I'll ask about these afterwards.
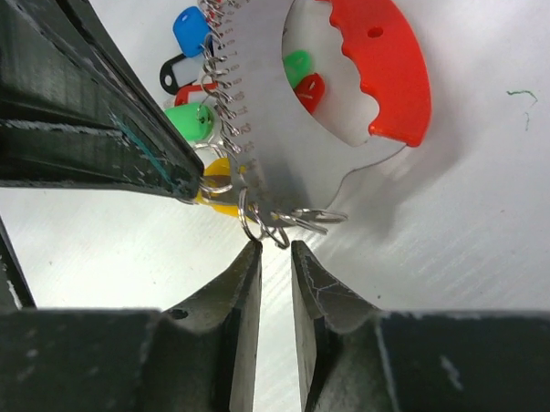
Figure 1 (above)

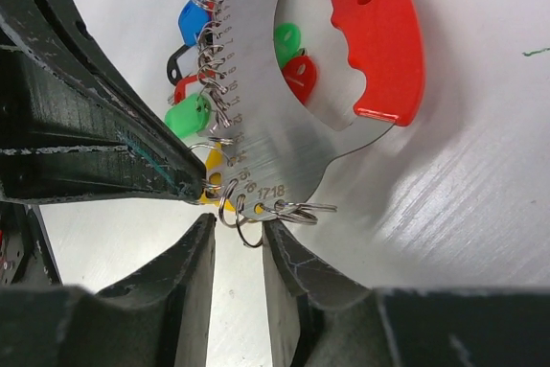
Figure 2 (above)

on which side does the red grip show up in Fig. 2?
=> Right.
